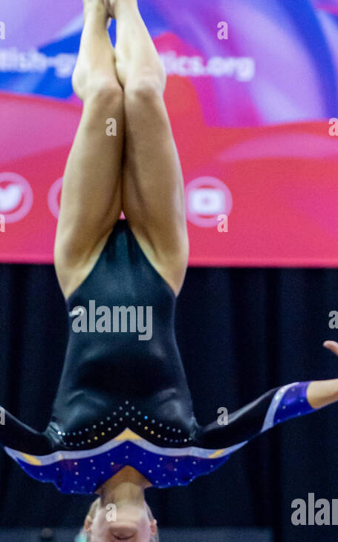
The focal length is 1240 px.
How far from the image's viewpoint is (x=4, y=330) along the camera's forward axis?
25.7 ft

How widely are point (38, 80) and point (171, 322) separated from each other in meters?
3.44

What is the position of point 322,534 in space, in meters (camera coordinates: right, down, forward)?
(0.98, 1.68, 7.89)

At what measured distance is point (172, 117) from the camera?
747cm

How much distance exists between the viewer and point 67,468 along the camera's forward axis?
4.13 metres

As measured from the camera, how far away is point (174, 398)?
4.22 meters

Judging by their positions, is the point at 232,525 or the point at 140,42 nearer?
the point at 140,42

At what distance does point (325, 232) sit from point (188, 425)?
3.64 metres

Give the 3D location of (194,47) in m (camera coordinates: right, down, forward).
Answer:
(0.15, -1.34, 7.57)

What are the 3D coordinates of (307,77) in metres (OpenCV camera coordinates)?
(0.84, -1.17, 7.65)

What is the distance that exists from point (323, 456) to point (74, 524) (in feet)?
5.42

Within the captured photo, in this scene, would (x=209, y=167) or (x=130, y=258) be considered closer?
(x=130, y=258)

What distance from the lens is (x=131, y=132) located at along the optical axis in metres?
4.40

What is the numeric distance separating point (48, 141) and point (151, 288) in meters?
3.27

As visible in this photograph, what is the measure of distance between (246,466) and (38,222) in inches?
81.0

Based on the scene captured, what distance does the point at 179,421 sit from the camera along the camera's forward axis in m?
4.13

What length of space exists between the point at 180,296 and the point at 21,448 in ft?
13.2

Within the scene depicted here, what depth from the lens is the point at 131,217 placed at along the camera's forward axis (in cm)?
451

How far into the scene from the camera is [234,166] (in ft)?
24.7

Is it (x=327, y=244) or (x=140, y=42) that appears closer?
(x=140, y=42)

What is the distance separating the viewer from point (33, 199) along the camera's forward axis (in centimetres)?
746
